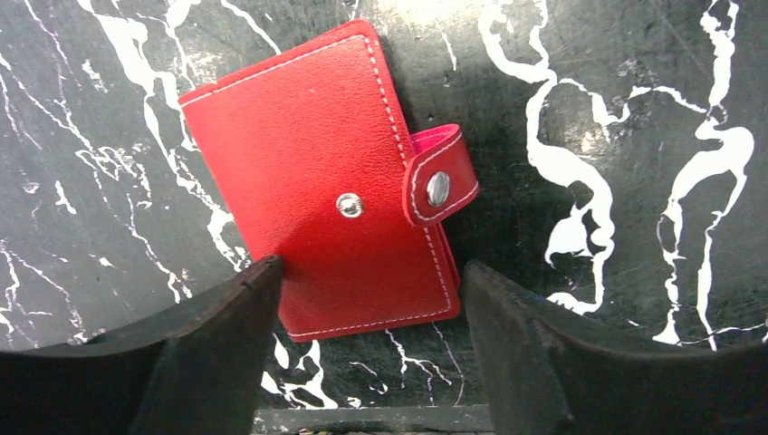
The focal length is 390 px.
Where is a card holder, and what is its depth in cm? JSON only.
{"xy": [342, 188], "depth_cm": 12.8}
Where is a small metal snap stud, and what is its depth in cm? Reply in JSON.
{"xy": [438, 186], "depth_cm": 10.6}
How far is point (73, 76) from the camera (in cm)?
15.8
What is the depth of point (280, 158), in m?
0.129
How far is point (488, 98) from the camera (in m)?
0.129
